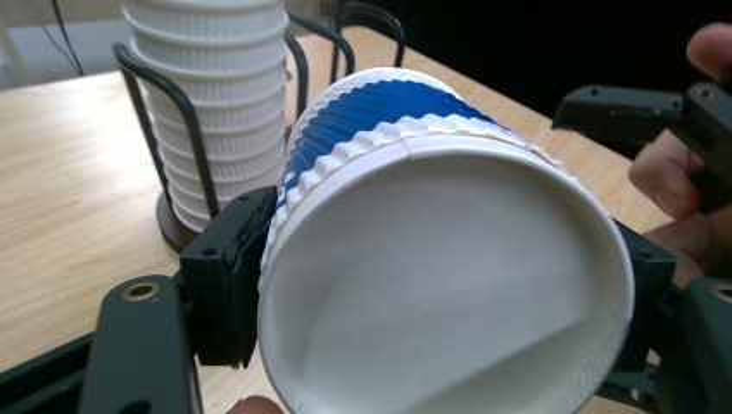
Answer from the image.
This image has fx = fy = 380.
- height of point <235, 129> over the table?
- 9.8 cm
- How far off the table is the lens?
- 21.5 cm
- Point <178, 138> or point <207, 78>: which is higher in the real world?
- Point <207, 78>
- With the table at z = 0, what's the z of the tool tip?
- 13.5 cm
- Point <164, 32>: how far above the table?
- 14.5 cm
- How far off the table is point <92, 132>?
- 0.0 cm
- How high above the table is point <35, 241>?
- 0.0 cm
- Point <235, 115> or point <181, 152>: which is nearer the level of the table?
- Point <181, 152>
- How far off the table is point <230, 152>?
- 8.3 cm
